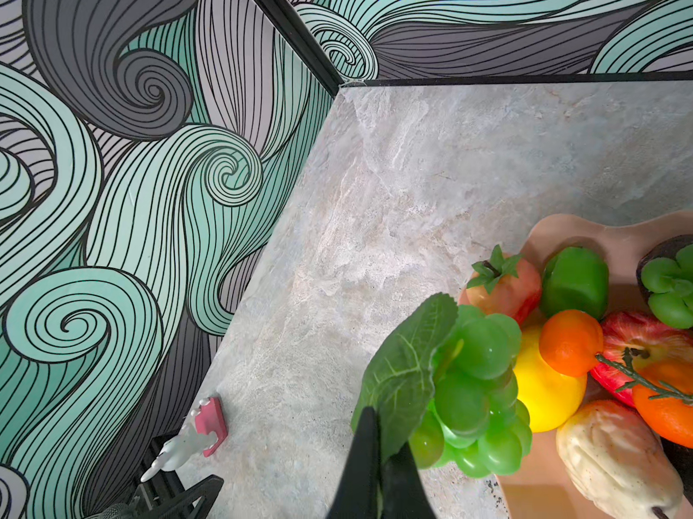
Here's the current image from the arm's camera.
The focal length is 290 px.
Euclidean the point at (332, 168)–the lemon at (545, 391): 438 mm
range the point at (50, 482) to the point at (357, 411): 658 mm
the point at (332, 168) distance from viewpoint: 523 mm
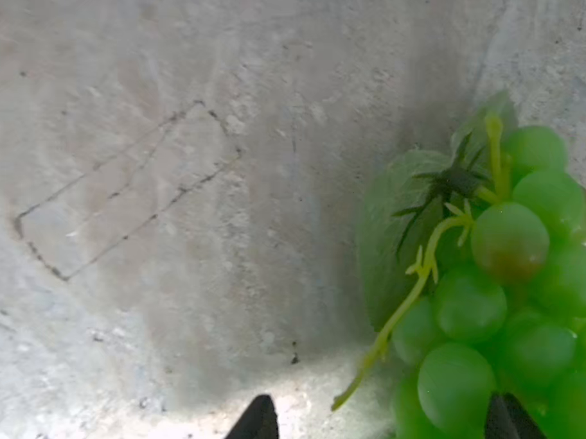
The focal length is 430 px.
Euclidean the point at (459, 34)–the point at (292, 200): 73 mm
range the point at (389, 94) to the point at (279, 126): 35 mm
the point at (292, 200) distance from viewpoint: 130 mm
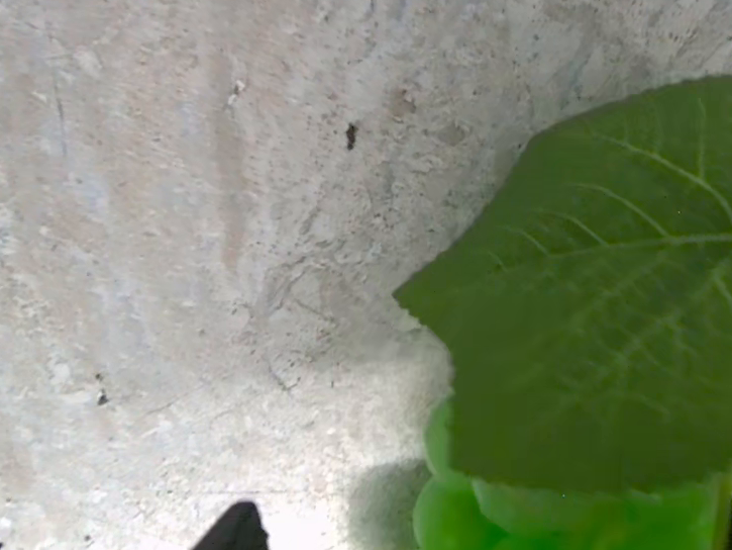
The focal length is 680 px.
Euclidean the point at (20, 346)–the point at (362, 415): 75 mm
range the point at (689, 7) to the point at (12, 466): 179 mm
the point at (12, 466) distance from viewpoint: 172 mm
